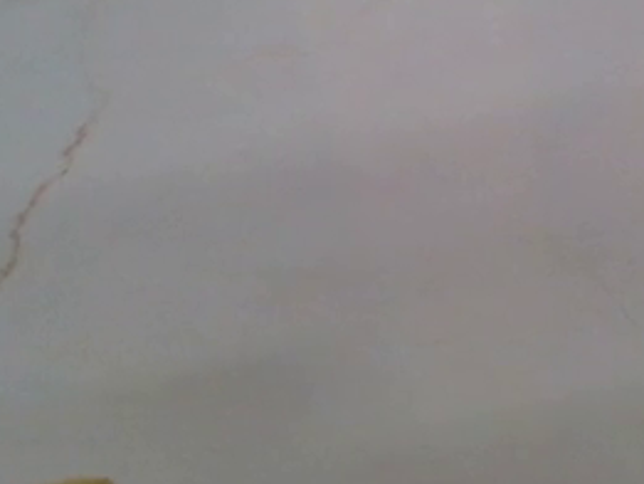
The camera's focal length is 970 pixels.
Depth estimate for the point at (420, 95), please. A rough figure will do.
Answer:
Approx. 22 centimetres
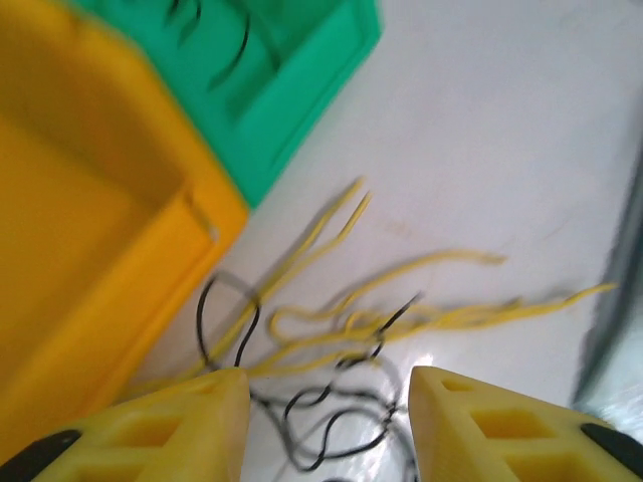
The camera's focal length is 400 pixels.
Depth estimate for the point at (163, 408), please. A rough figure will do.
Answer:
Approx. 7 centimetres
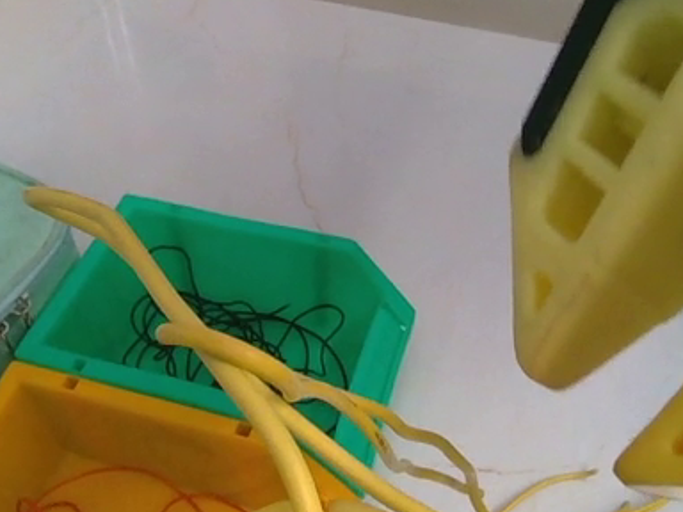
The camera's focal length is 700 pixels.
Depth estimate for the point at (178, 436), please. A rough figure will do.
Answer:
Approx. 32 centimetres
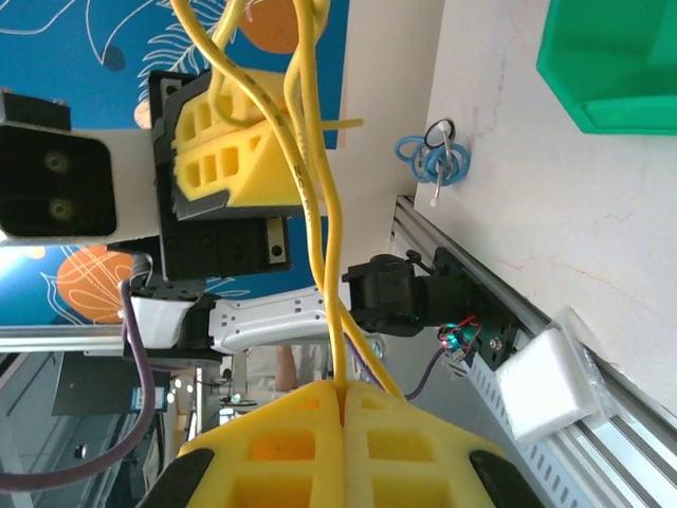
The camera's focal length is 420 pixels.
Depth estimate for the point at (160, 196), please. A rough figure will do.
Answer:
Approx. 18 centimetres
